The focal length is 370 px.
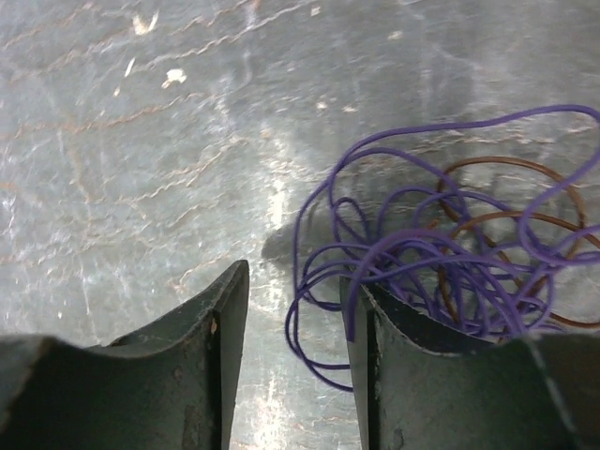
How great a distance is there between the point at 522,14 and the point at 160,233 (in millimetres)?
166

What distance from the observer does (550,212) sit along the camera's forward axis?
0.412 feet

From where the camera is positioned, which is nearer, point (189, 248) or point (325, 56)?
point (325, 56)

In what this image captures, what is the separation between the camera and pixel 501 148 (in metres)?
0.125

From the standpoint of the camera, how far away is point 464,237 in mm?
134

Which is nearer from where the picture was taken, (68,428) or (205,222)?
(68,428)

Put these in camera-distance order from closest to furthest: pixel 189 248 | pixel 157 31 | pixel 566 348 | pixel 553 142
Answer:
pixel 566 348
pixel 553 142
pixel 157 31
pixel 189 248

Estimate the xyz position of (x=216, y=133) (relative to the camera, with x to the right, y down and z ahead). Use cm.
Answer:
(-3.5, -3.9, 15.4)

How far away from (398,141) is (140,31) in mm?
116

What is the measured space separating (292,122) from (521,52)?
0.265 ft

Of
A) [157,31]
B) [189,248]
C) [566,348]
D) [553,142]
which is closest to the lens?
[566,348]

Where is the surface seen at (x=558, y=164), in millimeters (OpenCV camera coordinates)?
(87, -20, 122)

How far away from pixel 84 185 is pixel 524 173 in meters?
0.193

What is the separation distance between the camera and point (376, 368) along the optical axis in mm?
88

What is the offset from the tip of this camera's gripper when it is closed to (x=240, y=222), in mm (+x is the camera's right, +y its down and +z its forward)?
(-23, -20, 12)

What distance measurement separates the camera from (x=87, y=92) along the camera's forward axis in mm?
167

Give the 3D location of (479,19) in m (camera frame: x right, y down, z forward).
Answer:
(0.059, -0.067, 0.118)

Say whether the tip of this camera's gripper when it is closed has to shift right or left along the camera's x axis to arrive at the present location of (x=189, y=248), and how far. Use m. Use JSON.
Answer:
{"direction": "left", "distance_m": 0.049}

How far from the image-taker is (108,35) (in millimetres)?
157

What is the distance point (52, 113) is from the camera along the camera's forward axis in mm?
176

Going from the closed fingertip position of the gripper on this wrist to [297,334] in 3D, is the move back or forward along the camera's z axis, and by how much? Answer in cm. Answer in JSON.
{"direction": "forward", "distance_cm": 1.8}

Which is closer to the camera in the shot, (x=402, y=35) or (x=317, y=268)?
(x=402, y=35)

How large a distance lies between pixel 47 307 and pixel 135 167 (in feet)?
0.369

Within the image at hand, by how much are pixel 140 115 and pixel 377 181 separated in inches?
4.26

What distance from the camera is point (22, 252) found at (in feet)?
0.680

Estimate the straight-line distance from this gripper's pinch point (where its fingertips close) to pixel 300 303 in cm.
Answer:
2.2

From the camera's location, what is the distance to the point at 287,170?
0.149 meters
